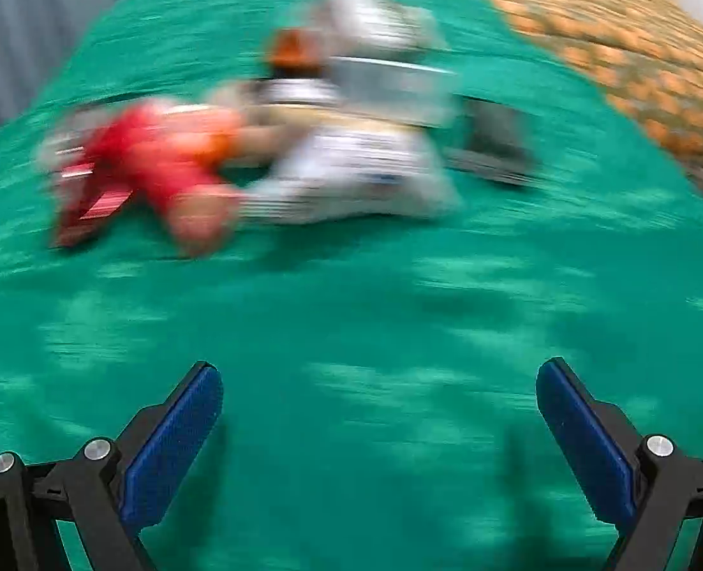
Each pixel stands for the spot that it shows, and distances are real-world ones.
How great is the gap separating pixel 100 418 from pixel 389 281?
0.138m

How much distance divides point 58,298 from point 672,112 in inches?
30.92

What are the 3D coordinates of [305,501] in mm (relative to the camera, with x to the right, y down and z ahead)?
(-16, 72, 115)

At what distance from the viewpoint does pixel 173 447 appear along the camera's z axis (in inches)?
3.35

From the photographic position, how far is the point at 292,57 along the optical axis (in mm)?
231

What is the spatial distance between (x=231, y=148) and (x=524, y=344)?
0.178 metres

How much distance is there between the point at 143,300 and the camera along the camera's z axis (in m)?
0.165

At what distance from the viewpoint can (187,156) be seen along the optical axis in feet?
0.618

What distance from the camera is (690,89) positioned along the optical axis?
0.427 m

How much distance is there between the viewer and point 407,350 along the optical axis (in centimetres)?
14.7

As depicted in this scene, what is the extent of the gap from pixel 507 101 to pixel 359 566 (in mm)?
311

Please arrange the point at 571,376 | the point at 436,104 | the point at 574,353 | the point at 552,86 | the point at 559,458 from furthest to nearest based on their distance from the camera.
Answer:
the point at 552,86, the point at 436,104, the point at 574,353, the point at 559,458, the point at 571,376

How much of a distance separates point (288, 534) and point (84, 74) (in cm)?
54.9

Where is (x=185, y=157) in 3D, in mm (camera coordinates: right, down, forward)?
(-90, -66, 188)

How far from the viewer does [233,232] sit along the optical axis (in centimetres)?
18.6

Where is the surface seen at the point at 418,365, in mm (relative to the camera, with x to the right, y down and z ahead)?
(25, 30, 143)

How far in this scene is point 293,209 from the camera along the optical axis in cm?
16.0

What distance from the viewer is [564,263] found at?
168 mm

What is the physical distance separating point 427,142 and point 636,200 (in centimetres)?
13.9

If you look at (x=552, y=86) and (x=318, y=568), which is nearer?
(x=318, y=568)

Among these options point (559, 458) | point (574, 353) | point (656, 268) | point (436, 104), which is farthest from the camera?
point (436, 104)

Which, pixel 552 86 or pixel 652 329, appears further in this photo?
pixel 552 86

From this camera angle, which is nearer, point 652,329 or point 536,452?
point 536,452
